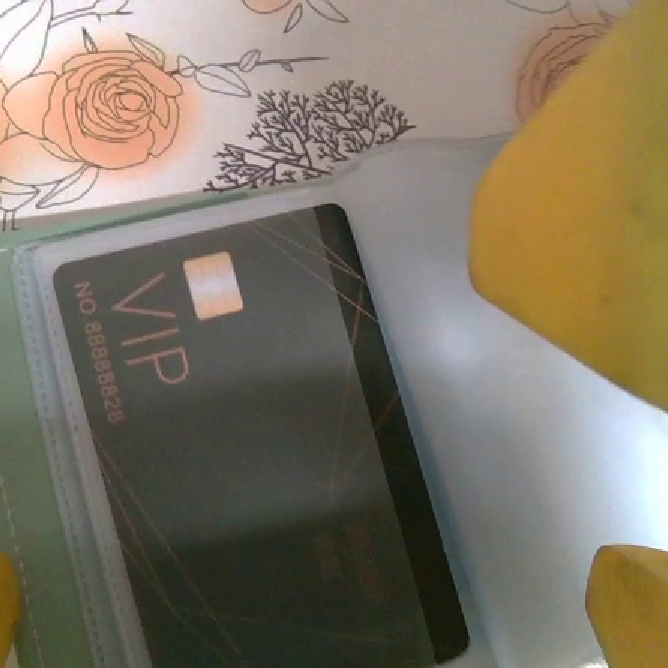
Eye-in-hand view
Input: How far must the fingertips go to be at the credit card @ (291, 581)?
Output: about 0.2 in
